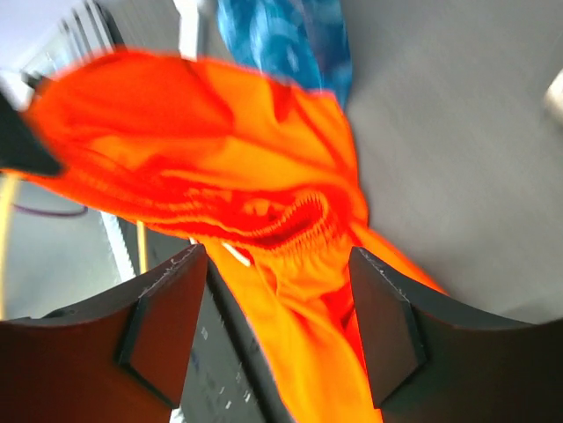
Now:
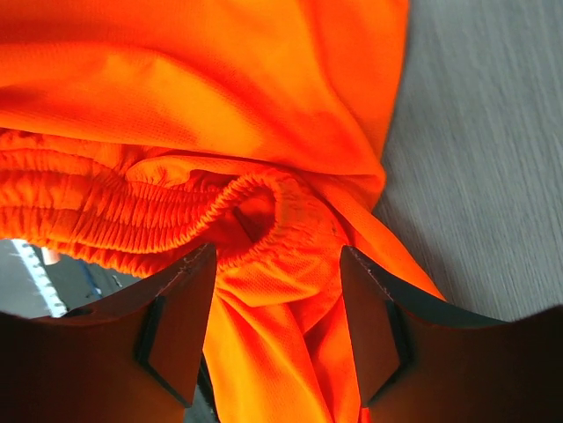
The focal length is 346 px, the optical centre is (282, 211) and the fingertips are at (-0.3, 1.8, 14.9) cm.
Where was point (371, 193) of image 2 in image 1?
[362, 218]
